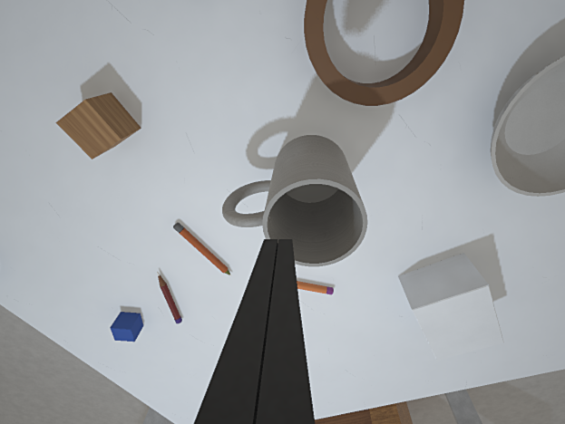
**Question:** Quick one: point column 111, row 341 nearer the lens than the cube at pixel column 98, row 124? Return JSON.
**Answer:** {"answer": false}

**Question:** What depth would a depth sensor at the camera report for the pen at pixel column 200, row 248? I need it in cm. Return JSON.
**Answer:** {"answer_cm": 30.7}

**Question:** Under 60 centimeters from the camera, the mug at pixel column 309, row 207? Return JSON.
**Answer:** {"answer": true}

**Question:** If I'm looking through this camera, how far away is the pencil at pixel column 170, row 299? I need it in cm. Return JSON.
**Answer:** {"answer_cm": 35.1}

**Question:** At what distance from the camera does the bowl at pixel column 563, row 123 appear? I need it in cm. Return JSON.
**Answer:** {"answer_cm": 22.2}

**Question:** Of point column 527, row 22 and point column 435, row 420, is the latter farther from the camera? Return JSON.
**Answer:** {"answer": true}

